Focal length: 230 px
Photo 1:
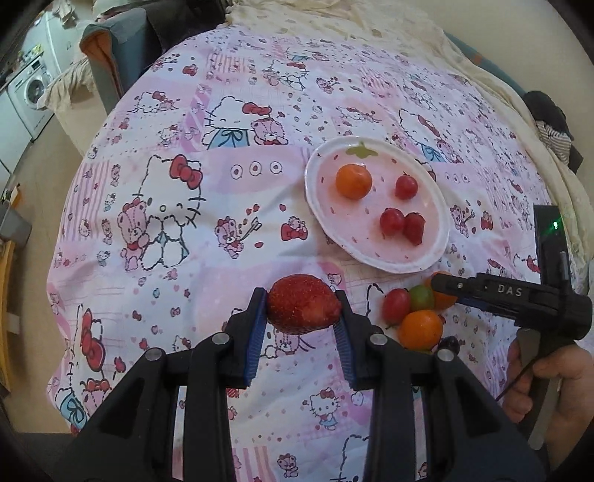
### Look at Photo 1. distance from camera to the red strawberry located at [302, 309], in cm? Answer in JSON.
{"estimate_cm": 9.5}

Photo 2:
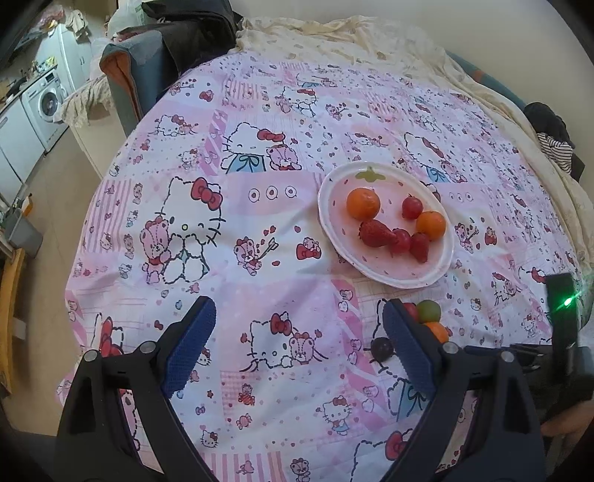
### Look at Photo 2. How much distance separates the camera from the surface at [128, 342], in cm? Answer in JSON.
{"estimate_cm": 14.4}

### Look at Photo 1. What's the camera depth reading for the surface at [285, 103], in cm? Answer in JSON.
{"estimate_cm": 31.7}

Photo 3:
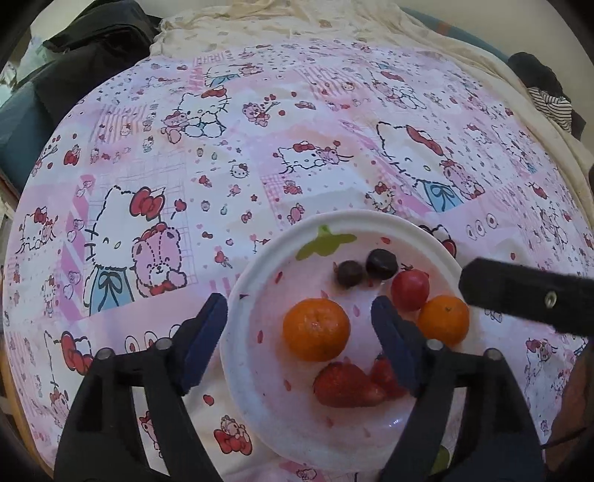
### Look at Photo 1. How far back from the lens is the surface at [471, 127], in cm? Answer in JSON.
{"estimate_cm": 41.2}

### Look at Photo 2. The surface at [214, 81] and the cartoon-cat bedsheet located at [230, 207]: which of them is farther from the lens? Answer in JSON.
{"estimate": "surface at [214, 81]"}

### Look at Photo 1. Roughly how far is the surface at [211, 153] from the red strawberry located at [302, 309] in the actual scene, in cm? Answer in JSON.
{"estimate_cm": 22.1}

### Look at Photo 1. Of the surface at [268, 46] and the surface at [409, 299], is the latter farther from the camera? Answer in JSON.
{"estimate": false}

